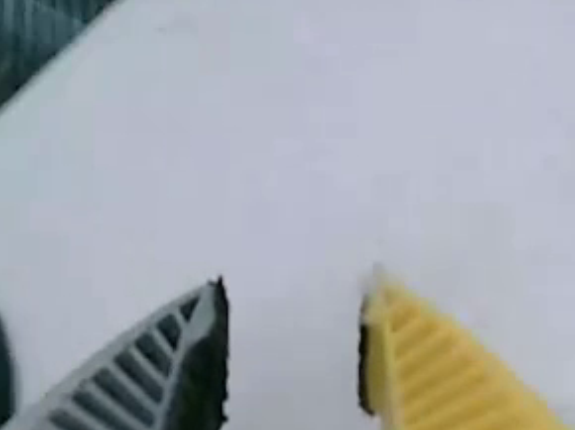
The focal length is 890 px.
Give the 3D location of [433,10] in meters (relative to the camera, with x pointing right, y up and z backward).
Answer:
(0.038, 0.054, -0.233)

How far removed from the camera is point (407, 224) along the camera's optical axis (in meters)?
0.211

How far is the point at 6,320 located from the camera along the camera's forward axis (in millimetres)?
326

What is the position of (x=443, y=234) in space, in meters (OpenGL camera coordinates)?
(0.035, -0.004, -0.203)

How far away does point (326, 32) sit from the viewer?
0.259m

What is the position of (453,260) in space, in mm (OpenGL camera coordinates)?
(37, -10, -199)

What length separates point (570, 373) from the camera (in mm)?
173

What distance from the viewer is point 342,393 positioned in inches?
8.14

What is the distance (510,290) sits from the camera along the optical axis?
18.7 centimetres

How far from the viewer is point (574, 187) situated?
0.605 feet

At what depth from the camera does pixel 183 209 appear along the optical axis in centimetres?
27.6

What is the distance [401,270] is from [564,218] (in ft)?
0.132

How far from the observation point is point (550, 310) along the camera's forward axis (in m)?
0.179
